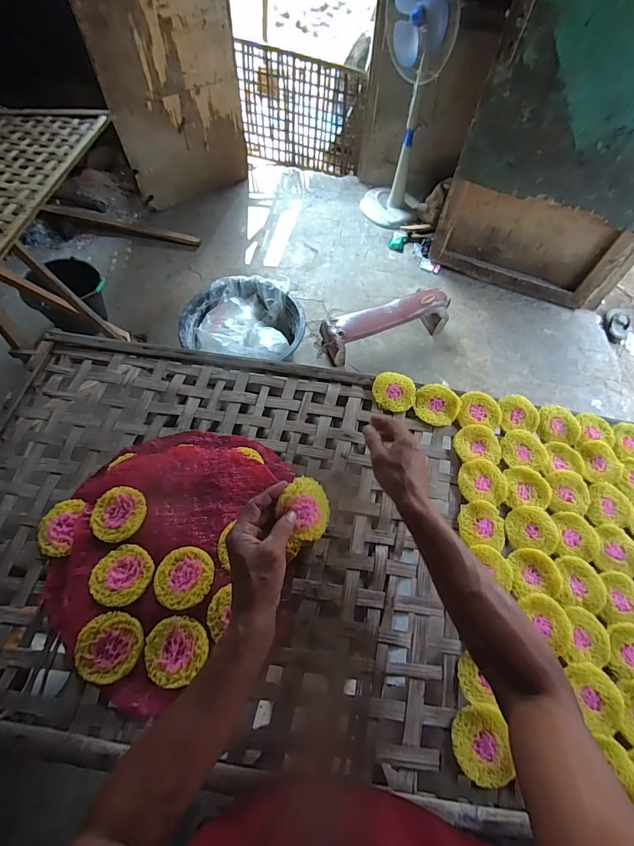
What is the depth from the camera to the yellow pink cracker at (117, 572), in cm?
53.4
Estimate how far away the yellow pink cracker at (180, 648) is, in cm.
49.4
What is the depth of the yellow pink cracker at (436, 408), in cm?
68.0
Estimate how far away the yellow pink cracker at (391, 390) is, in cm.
68.1
